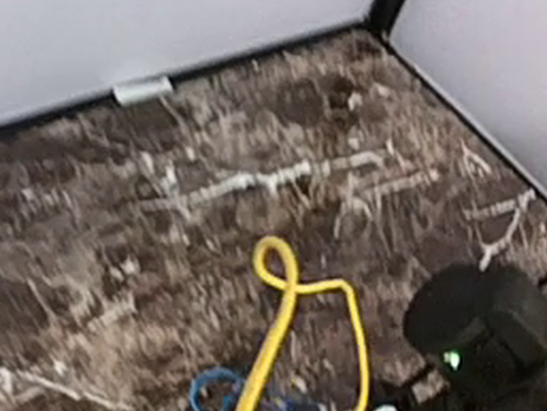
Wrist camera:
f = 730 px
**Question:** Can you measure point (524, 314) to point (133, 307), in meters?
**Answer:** My estimate is 0.312 meters.

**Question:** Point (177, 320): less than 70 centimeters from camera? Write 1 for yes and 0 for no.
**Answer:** 1

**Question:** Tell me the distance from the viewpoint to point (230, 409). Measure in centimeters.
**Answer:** 53.2 centimeters.

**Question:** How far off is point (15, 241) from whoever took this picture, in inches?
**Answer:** Roughly 22.3 inches.

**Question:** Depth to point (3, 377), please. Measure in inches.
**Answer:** 19.3 inches.

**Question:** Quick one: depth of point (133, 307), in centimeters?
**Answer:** Around 56.2 centimeters.

